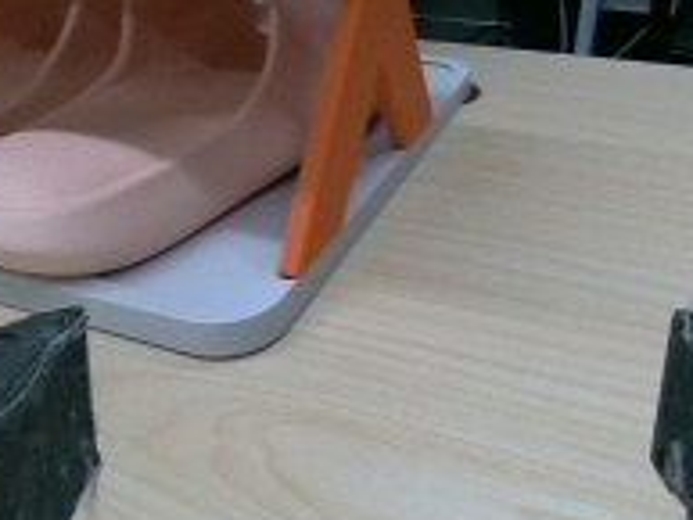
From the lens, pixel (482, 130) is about 37 centimeters away.
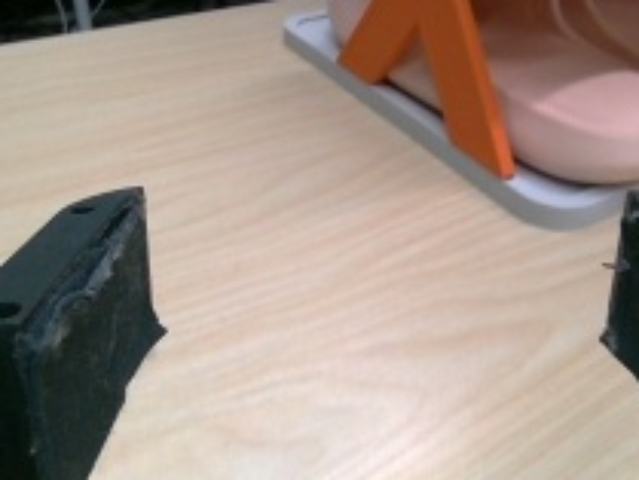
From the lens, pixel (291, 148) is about 33 centimeters away.
